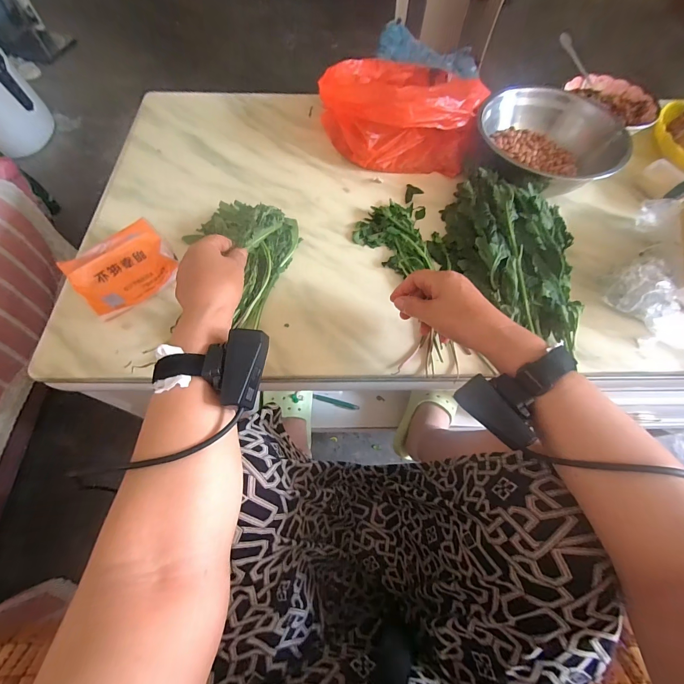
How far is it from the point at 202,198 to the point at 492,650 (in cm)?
71.6

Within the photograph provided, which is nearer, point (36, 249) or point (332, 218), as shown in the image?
point (332, 218)

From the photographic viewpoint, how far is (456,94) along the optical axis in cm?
53.0

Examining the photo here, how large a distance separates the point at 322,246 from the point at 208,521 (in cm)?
40.5

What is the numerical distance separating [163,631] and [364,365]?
1.024 ft

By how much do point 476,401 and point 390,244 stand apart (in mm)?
296

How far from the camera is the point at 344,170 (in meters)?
0.59

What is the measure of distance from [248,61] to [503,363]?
216.4 cm

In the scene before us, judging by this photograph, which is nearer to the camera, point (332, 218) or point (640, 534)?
point (640, 534)

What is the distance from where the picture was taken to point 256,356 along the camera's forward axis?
11.09 inches

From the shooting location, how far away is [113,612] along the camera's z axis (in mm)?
189

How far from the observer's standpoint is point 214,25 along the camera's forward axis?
1658mm

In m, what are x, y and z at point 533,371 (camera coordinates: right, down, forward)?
(0.167, 0.026, 0.281)

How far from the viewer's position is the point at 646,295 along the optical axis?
1.398ft

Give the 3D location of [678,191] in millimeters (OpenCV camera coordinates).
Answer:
(551, -247, 527)

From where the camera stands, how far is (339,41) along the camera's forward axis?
1.74 m

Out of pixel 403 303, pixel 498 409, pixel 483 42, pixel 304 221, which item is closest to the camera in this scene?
pixel 498 409

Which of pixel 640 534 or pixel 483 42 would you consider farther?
pixel 483 42

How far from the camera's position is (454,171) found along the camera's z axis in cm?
57.3

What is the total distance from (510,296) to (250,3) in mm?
2048

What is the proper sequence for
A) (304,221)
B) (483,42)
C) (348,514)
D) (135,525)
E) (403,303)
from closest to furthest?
(135,525) < (403,303) < (348,514) < (304,221) < (483,42)

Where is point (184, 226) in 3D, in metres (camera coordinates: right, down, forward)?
(-0.261, -0.191, 0.533)

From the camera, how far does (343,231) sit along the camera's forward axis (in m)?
0.53
